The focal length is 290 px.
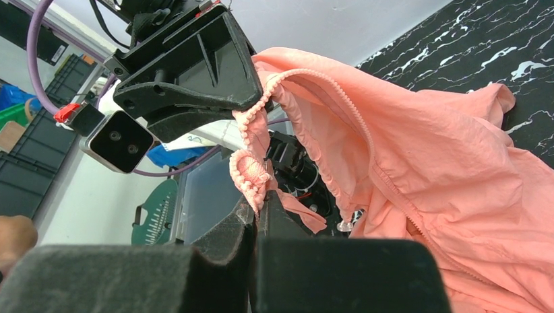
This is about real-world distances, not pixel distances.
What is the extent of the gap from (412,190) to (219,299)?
0.305 metres

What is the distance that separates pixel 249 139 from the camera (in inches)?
5.88

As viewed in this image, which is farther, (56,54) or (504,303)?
(56,54)

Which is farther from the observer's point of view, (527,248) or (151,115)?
(527,248)

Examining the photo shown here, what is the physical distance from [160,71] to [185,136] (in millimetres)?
713

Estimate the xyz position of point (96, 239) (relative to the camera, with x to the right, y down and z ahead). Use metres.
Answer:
(-1.303, 0.597, 2.072)

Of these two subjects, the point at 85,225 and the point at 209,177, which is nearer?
the point at 209,177

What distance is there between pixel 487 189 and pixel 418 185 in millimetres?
68

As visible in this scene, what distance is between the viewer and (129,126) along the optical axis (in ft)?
0.808

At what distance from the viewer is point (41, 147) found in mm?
2067

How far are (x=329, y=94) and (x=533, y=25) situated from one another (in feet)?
1.699

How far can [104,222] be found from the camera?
2.166 m

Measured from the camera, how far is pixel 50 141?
2140 millimetres

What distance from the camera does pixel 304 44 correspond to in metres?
0.744

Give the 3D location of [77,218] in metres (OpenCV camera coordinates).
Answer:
(-1.420, 0.442, 2.052)

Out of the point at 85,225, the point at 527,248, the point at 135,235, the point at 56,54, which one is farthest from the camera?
the point at 85,225

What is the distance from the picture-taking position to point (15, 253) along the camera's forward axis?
0.848 m

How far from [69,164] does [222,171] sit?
1.897m

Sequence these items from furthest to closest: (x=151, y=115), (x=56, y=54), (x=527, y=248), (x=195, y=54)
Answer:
(x=56, y=54)
(x=527, y=248)
(x=151, y=115)
(x=195, y=54)

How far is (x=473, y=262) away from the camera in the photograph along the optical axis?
0.322 meters

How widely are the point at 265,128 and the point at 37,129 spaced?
2.618 m

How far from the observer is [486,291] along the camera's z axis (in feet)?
1.065

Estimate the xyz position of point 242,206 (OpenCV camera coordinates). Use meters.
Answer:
(-0.014, 0.020, 0.117)
